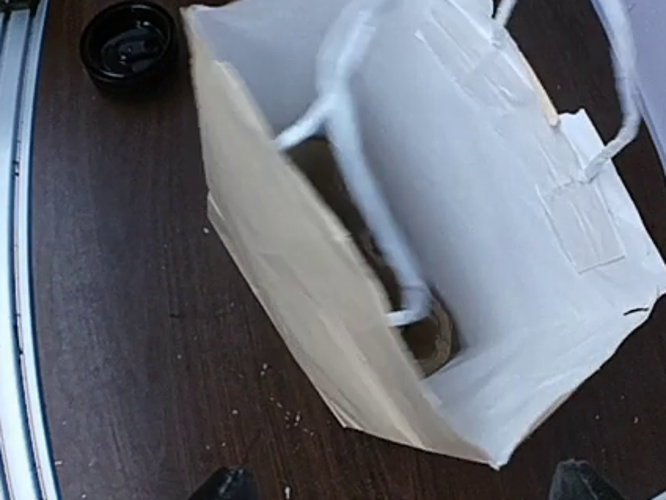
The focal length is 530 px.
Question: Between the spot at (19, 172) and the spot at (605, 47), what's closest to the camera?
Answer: The spot at (19, 172).

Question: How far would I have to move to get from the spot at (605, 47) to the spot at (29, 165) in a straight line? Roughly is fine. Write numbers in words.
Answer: Seventy centimetres.

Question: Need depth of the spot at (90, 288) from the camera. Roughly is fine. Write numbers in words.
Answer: Forty-one centimetres.

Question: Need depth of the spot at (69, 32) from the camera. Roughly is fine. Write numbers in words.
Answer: Forty-six centimetres.

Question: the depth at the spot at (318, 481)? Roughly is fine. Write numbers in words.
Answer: Forty centimetres.

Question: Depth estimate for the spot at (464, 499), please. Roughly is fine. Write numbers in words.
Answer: Forty-two centimetres.

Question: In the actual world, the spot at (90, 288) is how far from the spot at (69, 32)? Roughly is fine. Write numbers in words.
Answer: Twenty-six centimetres.

